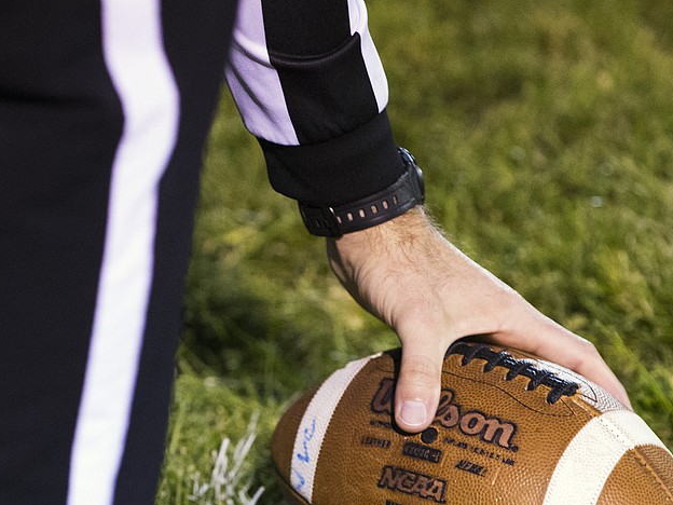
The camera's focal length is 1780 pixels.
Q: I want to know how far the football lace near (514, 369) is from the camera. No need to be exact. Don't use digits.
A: one hundred ten centimetres
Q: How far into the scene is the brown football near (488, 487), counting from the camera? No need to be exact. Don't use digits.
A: one hundred seven centimetres
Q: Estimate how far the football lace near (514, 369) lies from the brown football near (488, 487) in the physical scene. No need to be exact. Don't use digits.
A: eight centimetres
